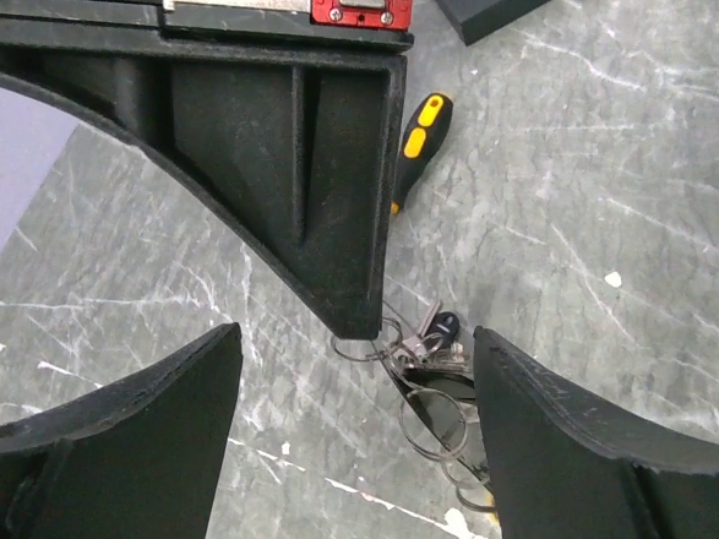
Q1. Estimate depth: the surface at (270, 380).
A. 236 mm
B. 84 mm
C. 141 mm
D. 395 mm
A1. D.

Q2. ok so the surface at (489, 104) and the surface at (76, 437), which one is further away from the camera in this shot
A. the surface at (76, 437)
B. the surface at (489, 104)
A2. B.

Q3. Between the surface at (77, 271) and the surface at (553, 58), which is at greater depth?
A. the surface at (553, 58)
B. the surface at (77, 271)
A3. B.

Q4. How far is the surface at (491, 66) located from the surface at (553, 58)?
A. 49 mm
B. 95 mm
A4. A.

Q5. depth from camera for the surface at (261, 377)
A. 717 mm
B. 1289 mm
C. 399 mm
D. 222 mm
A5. C.

